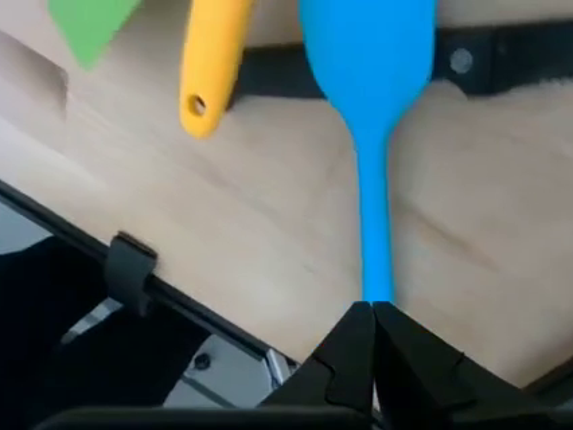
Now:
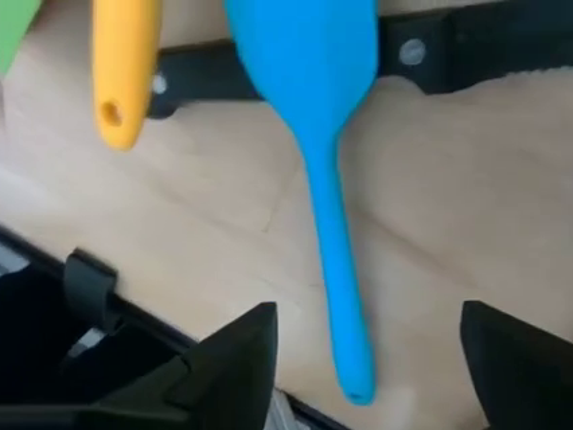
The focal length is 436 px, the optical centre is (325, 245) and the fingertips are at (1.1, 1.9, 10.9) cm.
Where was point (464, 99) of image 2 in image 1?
[500, 105]
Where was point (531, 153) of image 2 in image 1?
[555, 153]
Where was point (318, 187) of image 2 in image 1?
[368, 176]
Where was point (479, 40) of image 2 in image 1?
[521, 55]
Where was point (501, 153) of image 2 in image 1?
[528, 153]
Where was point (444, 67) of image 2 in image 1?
[488, 74]
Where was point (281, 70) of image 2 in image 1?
[344, 68]
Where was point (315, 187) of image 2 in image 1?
[363, 176]
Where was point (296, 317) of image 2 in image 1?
[327, 299]
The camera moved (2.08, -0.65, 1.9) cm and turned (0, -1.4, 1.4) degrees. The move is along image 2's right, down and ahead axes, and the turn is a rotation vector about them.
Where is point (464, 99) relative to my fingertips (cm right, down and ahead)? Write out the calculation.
Same point in image 1: (500, 105)
Lens distortion: small
With the camera's turn undone = (500, 105) rotated by (0, 1.4, -1.4) degrees = (509, 99)
Shift in x = 509 − 464 = 45 px
Pixels from centre = 509 − 325 = 184 px
Depth = (focal length × move right − pixels from centre × move ahead) ÷ shift = (436 × 2.08 − 184 × 1.9) ÷ 45 = (906.88 − 349.6) ÷ 45 = 557.28 ÷ 45 = 12.4 cm
Right of the camera = (x − centre x) × depth ÷ focal length = (464 − 325) × 12.4 ÷ 436 = 4.0 cm
Down from the camera = (y − centre y) × depth ÷ focal length = (99 − 245) × 12.4 ÷ 436 = -4.2 cm
Offset = (right, down, depth) − fingertips = (4.0, -4.2, 12.4) − (1.1, 1.9, 10.9) = (2.9, -6.1, 1.5) cm
Between the fingers? no
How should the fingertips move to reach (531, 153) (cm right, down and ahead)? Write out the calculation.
Same point in image 1: (555, 153)
Lens distortion: small
With the camera's turn undone = (555, 153) rotated by (0, 1.4, -1.4) degrees = (566, 146)
Shift in x = 566 − 531 = 35 px
Pixels from centre = 566 − 325 = 241 px
Depth = (focal length × move right − pixels from centre × move ahead) ÷ shift = (436 × 2.08 − 241 × 1.9) ÷ 35 = (906.88 − 457.9) ÷ 35 = 448.98 ÷ 35 = 12.8 cm
Right of the camera = (x − centre x) × depth ÷ focal length = (531 − 325) × 12.8 ÷ 436 = 6.0 cm
Down from the camera = (y − centre y) × depth ÷ focal length = (153 − 245) × 12.8 ÷ 436 = -2.7 cm
Offset = (right, down, depth) − fingertips = (6.0, -2.7, 12.8) − (1.1, 1.9, 10.9) = (4.9, -4.6, 1.9) cm
Between the fingers? no
